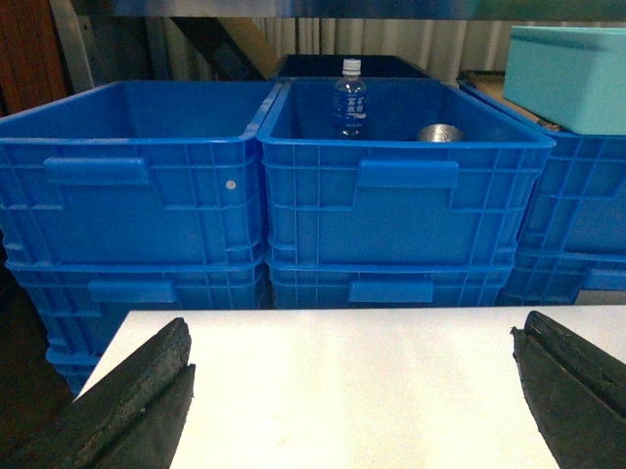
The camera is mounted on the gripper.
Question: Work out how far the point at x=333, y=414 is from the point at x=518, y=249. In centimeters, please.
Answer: About 32.9 cm.

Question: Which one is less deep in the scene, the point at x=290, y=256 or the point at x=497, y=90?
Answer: The point at x=290, y=256.

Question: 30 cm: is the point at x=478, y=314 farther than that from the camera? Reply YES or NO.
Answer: YES.

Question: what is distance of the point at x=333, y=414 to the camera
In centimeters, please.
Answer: About 36.7 cm.

